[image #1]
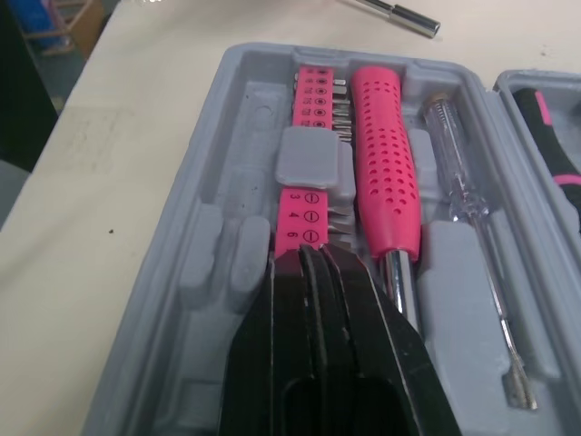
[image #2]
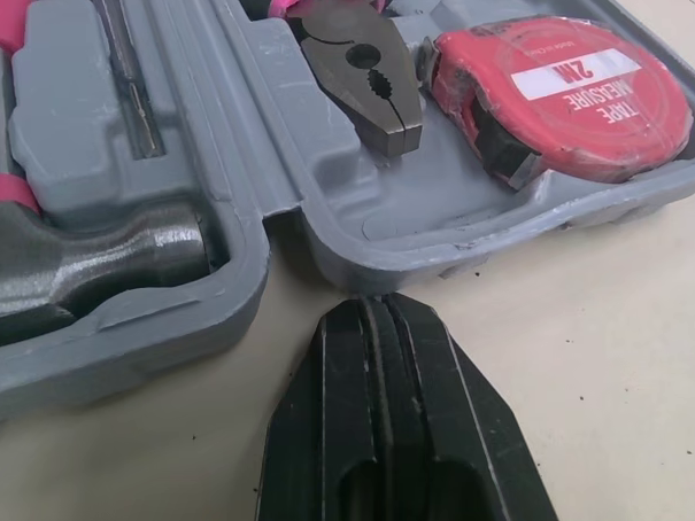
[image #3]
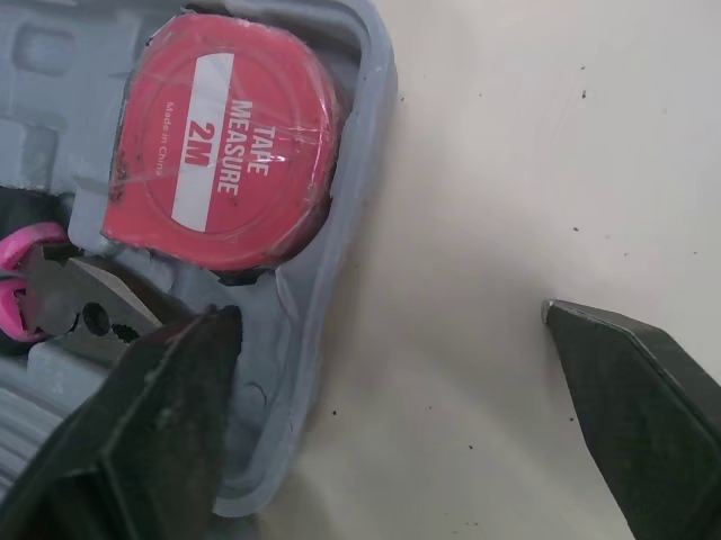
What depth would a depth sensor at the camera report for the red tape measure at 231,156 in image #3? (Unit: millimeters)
Approx. 95 millimeters

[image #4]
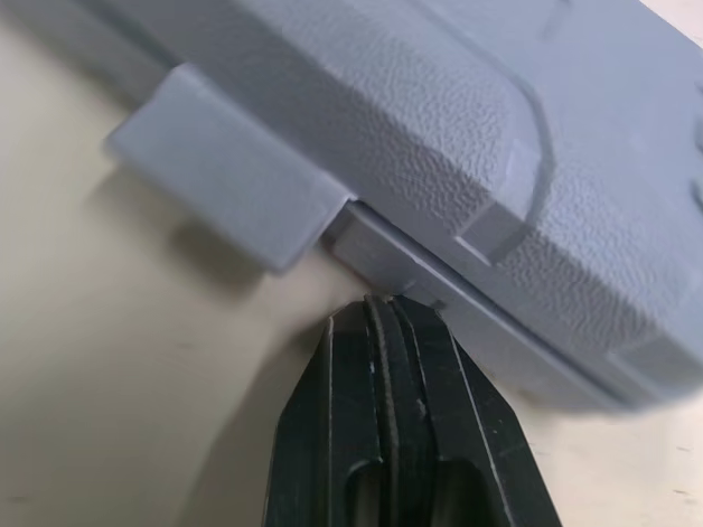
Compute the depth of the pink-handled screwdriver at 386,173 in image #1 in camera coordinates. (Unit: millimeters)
Approx. 123 millimeters

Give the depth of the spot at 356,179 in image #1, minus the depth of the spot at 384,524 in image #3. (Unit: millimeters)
22 millimeters

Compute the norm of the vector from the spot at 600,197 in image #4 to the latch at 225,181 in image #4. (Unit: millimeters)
Approx. 60 millimeters

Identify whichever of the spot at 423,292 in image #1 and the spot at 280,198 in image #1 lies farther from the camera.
The spot at 280,198 in image #1

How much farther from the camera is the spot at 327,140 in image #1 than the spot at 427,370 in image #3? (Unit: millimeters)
28 millimeters

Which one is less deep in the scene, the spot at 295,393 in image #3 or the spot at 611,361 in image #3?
The spot at 611,361 in image #3

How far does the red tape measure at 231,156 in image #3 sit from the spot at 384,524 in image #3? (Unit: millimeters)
Approx. 94 millimeters

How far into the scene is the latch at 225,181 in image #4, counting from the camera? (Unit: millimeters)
Approx. 70 millimeters

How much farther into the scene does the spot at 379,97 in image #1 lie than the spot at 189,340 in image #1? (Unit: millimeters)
Approx. 55 millimeters

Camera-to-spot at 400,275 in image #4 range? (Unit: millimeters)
Approx. 84 millimeters

